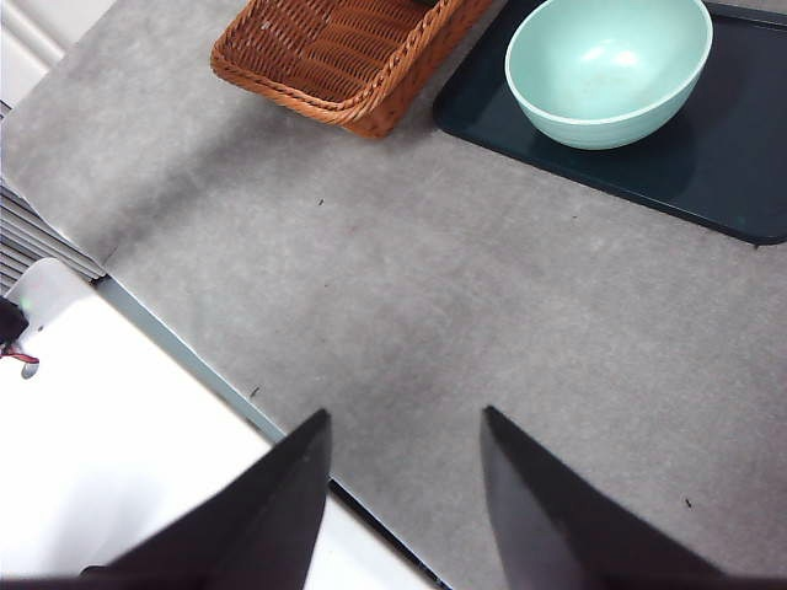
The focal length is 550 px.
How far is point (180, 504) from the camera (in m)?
0.374
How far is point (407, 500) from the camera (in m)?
0.325
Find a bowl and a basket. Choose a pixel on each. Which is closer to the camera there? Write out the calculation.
Bowl: pixel (609, 68), depth ~ 39.2 cm
Basket: pixel (346, 55), depth ~ 50.0 cm
Compare the depths: 39.2 < 50.0
Closer: bowl
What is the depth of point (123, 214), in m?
0.526
